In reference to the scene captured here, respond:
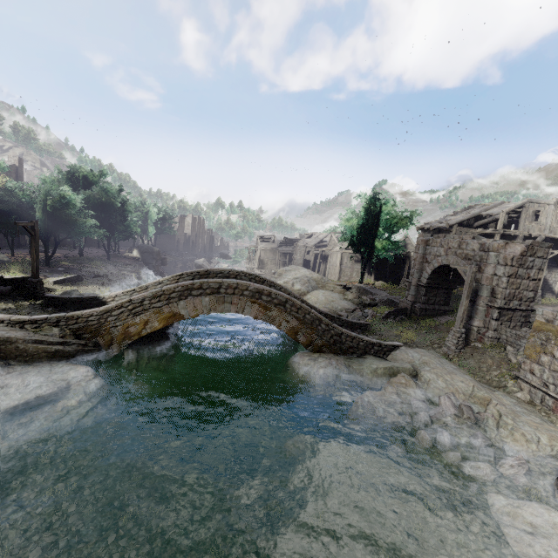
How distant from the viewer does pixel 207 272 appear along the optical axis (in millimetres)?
17156

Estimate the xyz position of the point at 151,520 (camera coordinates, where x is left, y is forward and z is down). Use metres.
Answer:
(3.29, 7.18, 6.20)

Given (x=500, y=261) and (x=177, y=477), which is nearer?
(x=177, y=477)

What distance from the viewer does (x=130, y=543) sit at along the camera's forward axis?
6605mm

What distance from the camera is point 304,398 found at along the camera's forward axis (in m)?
12.9

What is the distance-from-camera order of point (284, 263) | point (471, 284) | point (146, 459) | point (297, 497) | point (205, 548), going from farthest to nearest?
point (284, 263), point (471, 284), point (146, 459), point (297, 497), point (205, 548)

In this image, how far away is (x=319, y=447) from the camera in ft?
32.8

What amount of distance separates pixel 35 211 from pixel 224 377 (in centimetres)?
2637

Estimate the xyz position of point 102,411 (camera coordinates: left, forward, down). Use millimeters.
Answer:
(6635, 10484, 4964)

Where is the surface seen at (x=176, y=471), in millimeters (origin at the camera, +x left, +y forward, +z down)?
(3176, 8648, 5959)

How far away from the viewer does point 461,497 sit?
26.2 ft

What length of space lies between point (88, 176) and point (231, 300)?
36.7 metres

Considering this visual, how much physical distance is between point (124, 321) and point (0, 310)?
7.61 m

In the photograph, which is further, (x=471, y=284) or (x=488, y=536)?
(x=471, y=284)

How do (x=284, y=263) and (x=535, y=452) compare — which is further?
(x=284, y=263)

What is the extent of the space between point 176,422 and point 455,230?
95.8ft

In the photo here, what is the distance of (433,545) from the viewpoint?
6.84 meters

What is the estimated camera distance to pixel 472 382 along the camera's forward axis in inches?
503

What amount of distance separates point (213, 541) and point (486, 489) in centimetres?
780

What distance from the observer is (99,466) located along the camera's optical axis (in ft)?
27.6

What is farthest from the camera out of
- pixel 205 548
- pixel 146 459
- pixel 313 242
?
pixel 313 242

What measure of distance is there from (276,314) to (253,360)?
12.8ft

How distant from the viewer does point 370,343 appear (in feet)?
52.5
